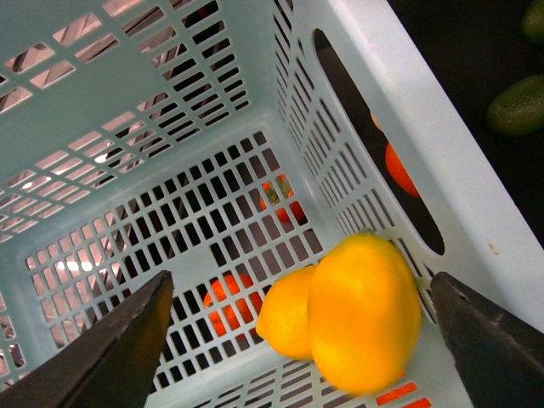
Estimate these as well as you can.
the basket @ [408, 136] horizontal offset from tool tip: 37 millimeters right
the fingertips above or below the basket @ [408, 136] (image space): below
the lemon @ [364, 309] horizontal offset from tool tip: 39 millimeters right
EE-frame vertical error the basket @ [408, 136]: 34 millimeters up
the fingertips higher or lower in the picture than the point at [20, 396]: higher
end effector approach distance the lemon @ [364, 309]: 47 millimeters
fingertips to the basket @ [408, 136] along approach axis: 34 millimeters
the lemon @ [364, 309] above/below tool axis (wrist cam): 60 millimeters down
